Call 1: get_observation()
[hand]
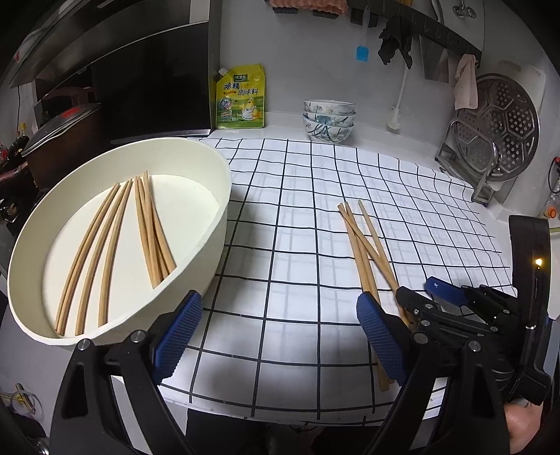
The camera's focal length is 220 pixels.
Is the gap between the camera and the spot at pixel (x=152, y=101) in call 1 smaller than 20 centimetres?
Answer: No.
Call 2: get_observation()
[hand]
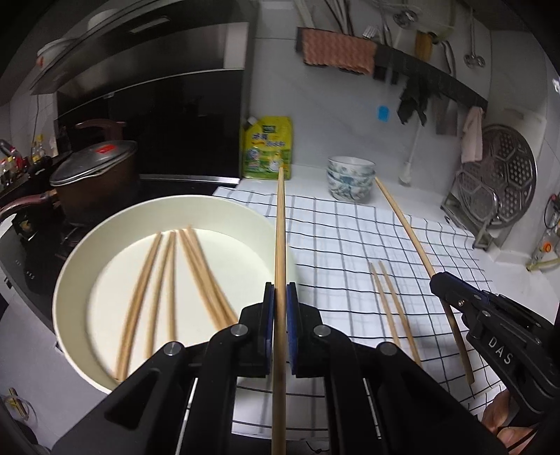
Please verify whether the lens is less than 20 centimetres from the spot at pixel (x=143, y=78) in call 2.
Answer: No.
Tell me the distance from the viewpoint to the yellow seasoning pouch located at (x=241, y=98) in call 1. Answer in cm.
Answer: 45.4
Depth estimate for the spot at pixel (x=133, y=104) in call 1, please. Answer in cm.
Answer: 39.6
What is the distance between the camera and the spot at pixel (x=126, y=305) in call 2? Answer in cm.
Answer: 20.2
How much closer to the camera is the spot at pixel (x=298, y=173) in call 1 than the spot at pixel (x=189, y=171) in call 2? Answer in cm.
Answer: 19.7
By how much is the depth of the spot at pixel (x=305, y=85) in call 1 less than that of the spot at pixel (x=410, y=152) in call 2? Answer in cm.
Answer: 7.0
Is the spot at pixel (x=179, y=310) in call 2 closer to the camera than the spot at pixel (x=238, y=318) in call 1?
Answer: No.
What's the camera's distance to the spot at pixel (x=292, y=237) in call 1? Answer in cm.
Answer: 24.3
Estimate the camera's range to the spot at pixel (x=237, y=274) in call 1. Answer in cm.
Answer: 20.3
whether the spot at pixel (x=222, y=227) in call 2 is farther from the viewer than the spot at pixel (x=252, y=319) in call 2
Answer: Yes.
